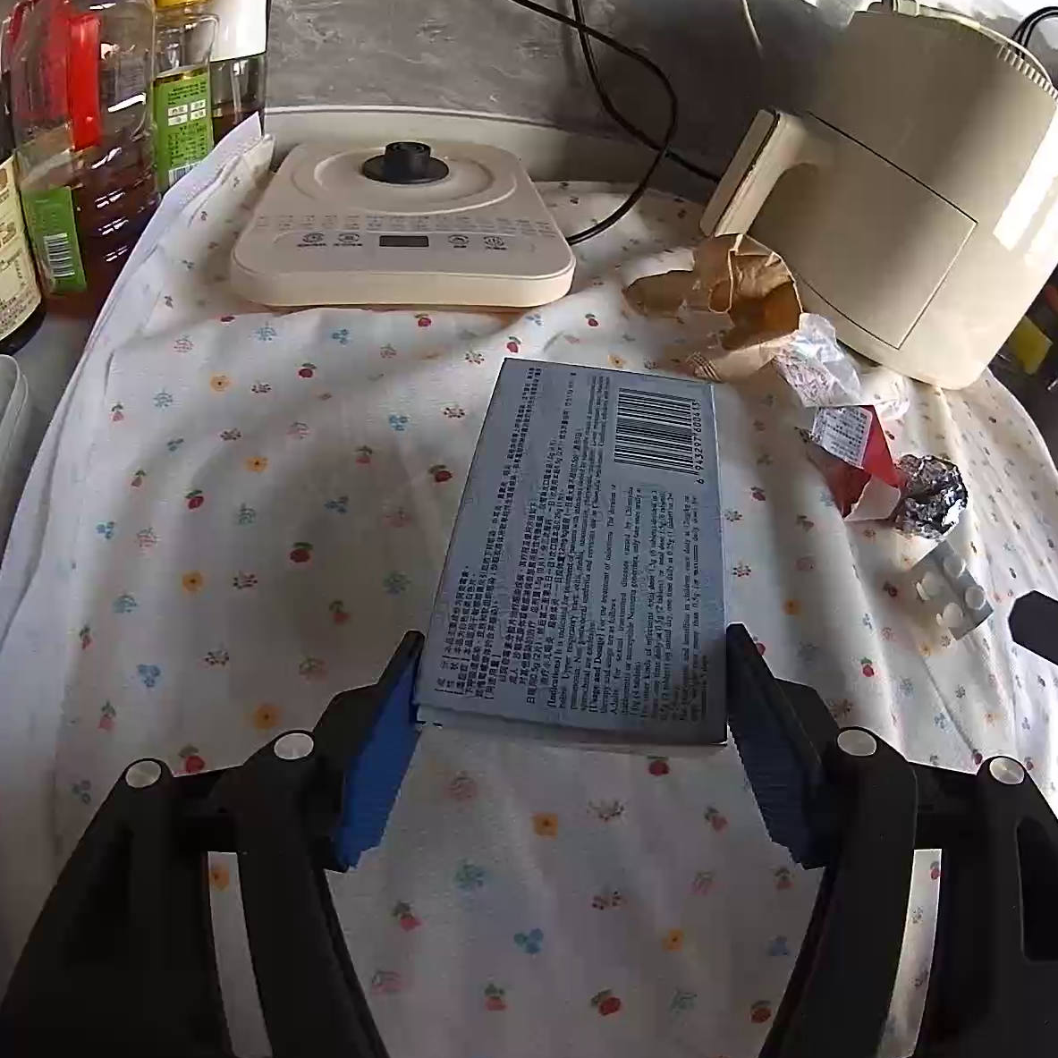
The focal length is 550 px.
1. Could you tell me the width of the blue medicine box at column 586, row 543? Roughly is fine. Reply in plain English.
Something like 0.06 m.
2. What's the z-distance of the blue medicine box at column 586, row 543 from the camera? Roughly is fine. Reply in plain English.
Roughly 0.12 m.
